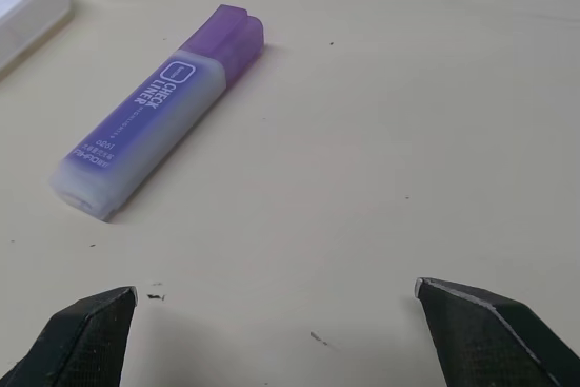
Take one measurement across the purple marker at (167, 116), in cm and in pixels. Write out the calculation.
Real size ≈ 2.5 cm
Edges: (138, 87), (184, 133)
Size in pixels = √((184 - 138)² + (133 - 87)²) = 65 px
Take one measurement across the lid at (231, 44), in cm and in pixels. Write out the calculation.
Real size ≈ 2.5 cm
Edges: (206, 21), (250, 62)
Size in pixels = √((250 - 206)² + (62 - 21)²) = 60 px
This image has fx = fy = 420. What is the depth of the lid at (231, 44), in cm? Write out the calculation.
Distance from the camera = focal length · real size / size in pixels = 420 · 2.5 / 60 = 17.5 cm
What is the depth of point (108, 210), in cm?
14.5
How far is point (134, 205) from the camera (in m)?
0.153
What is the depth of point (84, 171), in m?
0.141
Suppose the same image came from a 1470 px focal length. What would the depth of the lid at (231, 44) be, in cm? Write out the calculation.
Distance from the camera = focal length · real size / size in pixels = 1470 · 2.5 / 60 = 61.2 cm
